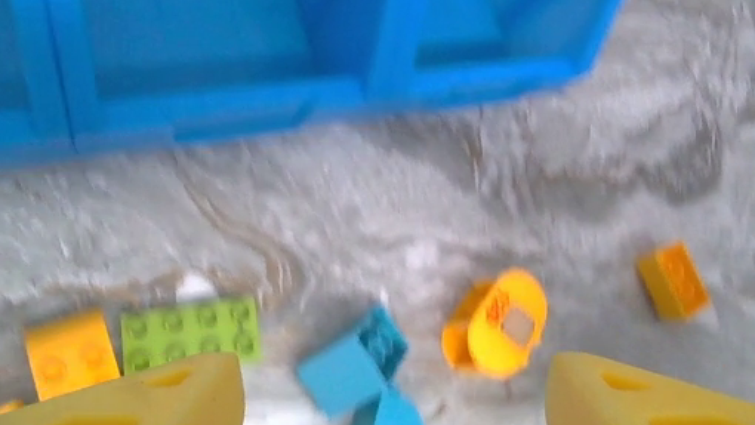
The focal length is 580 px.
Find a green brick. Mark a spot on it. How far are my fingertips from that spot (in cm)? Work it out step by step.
Where the fingertips would meet: pixel (394, 385), depth ~ 9.3 cm
Green brick: pixel (166, 335), depth ~ 27.6 cm
Ahead = object depth - fingertip depth = 27.6 - 9.3 = 18.3 cm
Right of the fingertips ~ -10.6 cm
Down from the fingertips ~ 4.6 cm
Distance = sqrt(ahead**2 + right**2 + down**2) = sqrt(18.3**2 + (-10.6)**2 + 4.6**2) = 21.6 cm
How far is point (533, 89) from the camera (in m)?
0.373
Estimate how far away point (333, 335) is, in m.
0.317
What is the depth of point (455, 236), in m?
0.367
